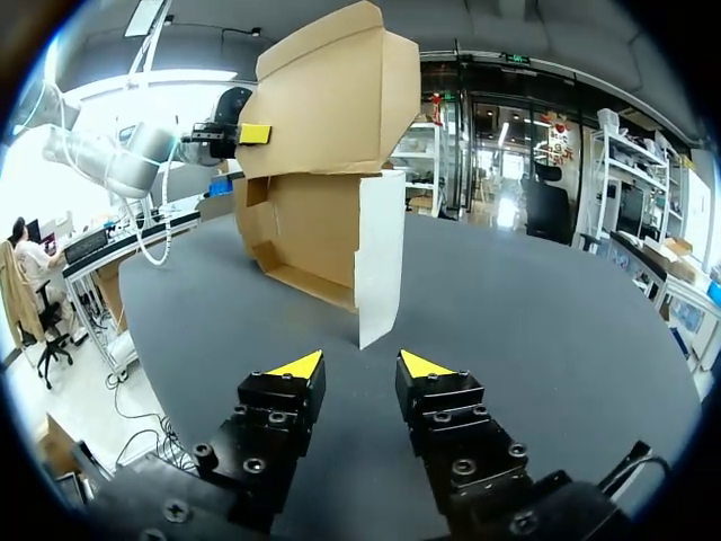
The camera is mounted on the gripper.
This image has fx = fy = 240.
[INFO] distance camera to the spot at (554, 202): 4.4 ft
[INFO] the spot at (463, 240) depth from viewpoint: 1.5 ft
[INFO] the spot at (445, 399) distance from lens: 0.2 ft
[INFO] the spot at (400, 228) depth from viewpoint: 0.6 ft
